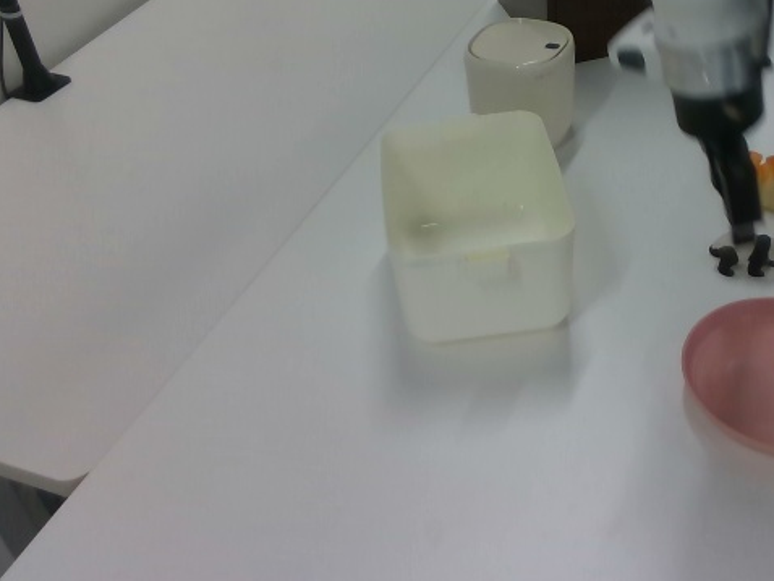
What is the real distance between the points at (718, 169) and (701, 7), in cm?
17.2
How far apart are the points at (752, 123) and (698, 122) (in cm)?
4.4
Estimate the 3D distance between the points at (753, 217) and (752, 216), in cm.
0.4
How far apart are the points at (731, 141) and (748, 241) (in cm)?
10.1
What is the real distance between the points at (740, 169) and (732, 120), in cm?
4.2
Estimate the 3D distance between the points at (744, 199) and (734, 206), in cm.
1.0
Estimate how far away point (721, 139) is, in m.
0.812
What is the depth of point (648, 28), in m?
0.810
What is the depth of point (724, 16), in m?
0.735
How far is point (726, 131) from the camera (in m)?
0.806
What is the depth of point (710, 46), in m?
0.749
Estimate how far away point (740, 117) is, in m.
0.799
